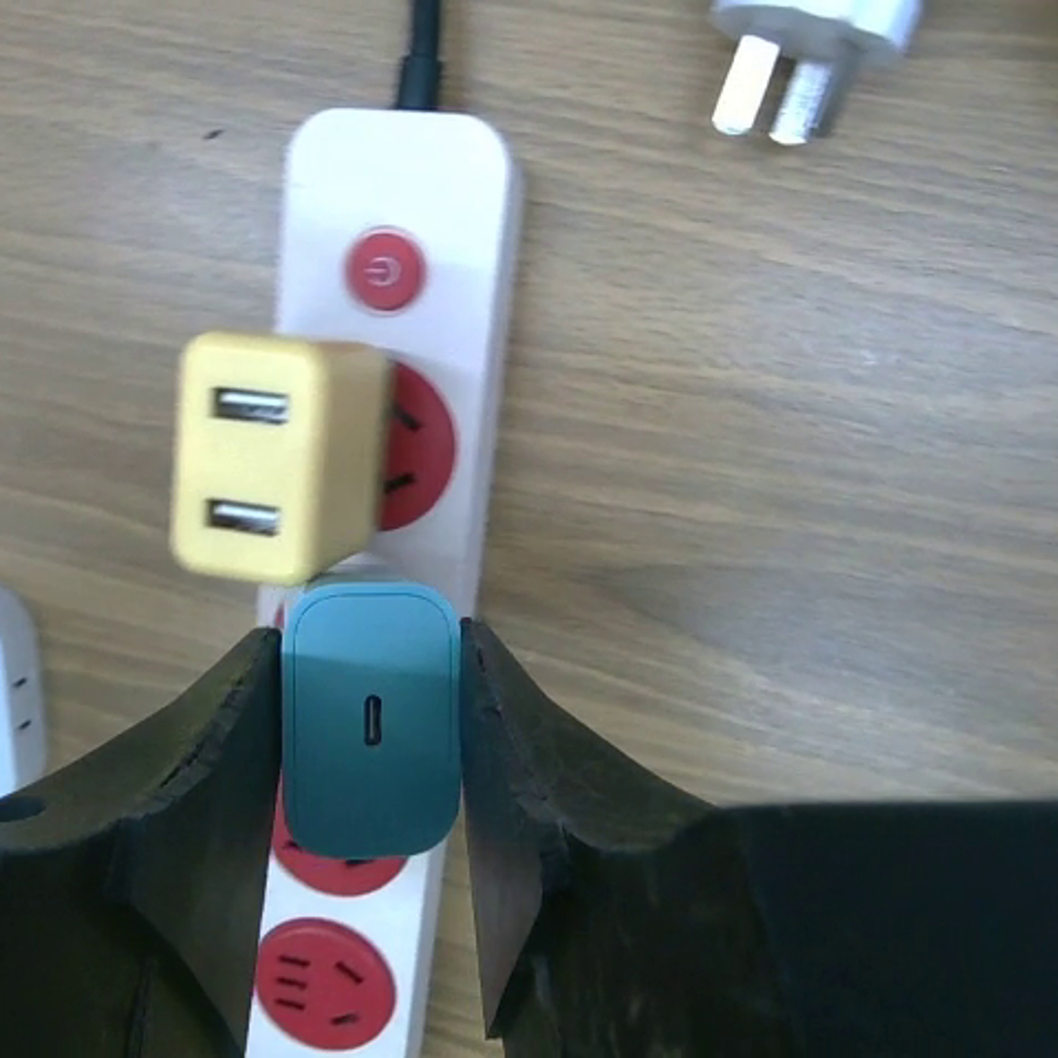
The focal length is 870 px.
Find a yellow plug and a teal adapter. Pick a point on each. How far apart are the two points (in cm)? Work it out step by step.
Yellow plug: at (283, 417), depth ≈ 13.7 cm
Teal adapter: at (371, 644), depth ≈ 13.1 cm
Gap across the image ≈ 3.8 cm
Depth gap = 13.7 - 13.1 = 0.6 cm
Straight-line distance = √(gap across the image² + depth gap²) = √(3.8² + 0.6²) = 3.8 cm
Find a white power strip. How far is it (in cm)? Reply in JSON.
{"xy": [402, 208], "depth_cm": 17.1}
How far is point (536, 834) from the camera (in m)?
0.07
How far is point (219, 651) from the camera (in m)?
0.23
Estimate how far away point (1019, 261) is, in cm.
17.7
